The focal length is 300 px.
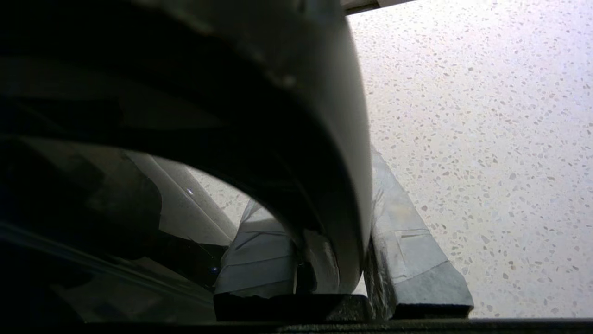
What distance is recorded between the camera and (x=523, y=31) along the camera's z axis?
0.954 feet

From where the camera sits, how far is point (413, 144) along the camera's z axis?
247mm

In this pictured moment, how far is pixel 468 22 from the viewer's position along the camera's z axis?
0.311 m

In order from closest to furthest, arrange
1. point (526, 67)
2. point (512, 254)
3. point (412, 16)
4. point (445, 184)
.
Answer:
point (512, 254), point (445, 184), point (526, 67), point (412, 16)

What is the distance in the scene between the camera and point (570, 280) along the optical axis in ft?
0.595

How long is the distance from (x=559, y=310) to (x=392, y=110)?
180 millimetres

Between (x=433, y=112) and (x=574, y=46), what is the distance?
15.0cm

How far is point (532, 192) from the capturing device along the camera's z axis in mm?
211

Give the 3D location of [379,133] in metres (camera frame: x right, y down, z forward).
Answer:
(0.070, -0.031, 0.258)

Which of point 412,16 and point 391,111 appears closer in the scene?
point 391,111

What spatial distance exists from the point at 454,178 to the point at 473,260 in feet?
0.200

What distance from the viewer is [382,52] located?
30.9cm

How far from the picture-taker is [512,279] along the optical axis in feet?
0.613

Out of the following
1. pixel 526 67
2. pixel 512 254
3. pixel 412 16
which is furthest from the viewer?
pixel 412 16

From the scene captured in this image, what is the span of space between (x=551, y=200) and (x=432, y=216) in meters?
0.082

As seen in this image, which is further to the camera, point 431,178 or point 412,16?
point 412,16

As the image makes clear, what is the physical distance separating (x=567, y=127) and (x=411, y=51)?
14.8 centimetres

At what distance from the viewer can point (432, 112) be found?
260 mm

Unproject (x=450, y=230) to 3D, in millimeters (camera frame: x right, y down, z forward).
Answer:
(106, 43, 208)

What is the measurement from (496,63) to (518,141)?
90 mm

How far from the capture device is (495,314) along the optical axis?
0.179m

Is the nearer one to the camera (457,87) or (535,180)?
(535,180)

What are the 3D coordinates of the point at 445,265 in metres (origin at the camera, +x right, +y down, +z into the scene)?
(0.034, 0.022, 0.069)
